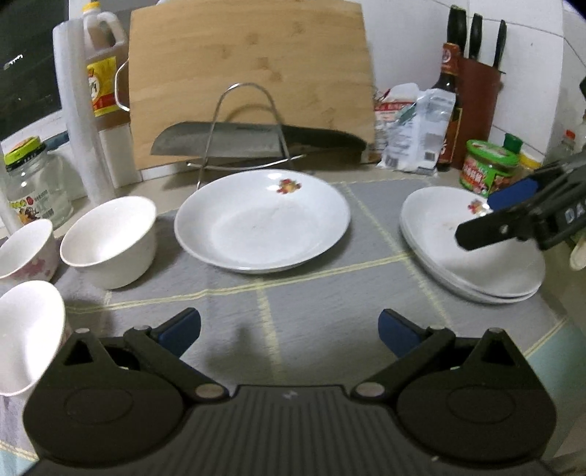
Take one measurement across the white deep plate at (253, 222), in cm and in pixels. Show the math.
Physical size ≈ 17.6 cm
Edges: (174, 221), (349, 221)
Size in the image = 349 - 174 = 175 px
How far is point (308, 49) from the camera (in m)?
0.319
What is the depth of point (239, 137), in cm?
33.4
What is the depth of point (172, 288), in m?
0.235
